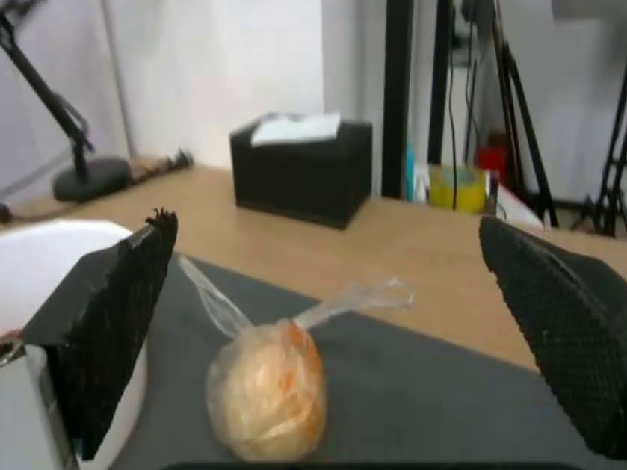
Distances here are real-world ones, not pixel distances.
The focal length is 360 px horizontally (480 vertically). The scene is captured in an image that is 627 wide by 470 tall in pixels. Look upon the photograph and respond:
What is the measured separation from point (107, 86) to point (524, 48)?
2.36 meters

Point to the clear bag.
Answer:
[270,390]

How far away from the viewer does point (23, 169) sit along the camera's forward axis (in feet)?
3.22

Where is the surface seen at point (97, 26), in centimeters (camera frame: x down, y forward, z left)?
(-34.2, 76.7, 47.3)

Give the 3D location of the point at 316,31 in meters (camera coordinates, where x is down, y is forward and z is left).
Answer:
(-0.249, 0.588, -0.005)

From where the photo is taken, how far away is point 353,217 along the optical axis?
556mm

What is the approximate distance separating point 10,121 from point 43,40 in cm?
23.3

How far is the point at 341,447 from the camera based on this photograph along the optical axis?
0.881ft

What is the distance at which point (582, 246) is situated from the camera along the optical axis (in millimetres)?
468

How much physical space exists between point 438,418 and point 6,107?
1.20m

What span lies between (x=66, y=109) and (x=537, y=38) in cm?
247.9

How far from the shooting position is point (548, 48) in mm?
2193

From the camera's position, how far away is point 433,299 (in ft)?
1.30

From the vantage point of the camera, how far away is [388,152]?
0.73 m

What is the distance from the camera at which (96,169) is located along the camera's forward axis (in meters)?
0.71

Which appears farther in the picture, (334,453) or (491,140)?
(491,140)

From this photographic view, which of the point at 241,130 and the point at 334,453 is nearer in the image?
the point at 334,453
